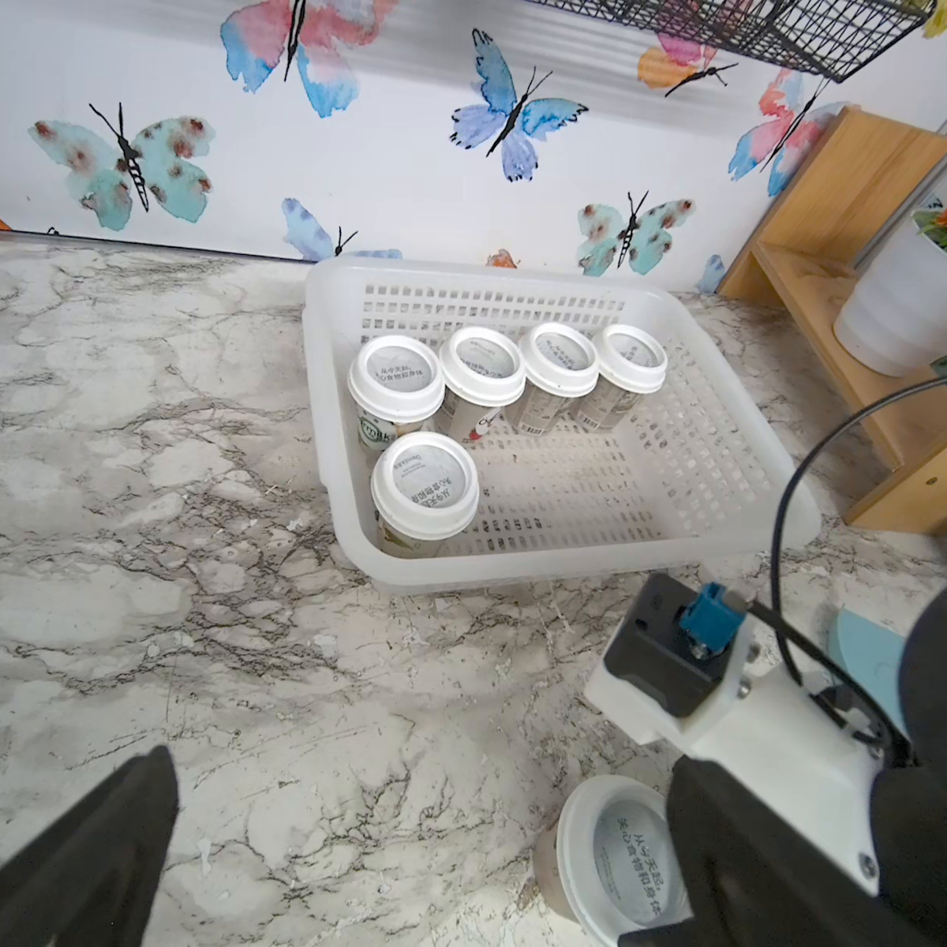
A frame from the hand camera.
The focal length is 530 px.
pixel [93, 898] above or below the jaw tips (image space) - Below.
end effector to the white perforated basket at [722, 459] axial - 0.314 m.
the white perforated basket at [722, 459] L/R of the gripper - Right.
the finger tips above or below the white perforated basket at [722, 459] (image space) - Below.
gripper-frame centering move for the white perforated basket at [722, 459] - 0.236 m to the right and 0.083 m down.
